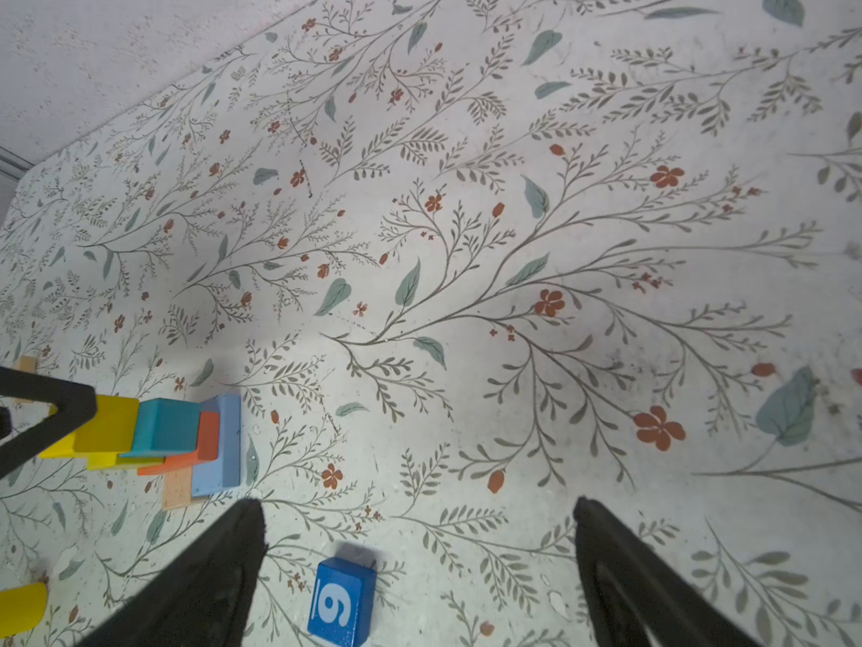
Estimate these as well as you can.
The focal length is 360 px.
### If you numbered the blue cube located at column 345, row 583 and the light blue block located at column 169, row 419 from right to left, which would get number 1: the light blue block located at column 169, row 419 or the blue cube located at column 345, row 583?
The blue cube

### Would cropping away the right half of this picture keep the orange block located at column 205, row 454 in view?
Yes

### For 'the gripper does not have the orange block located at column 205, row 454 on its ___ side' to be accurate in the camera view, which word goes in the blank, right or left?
Right

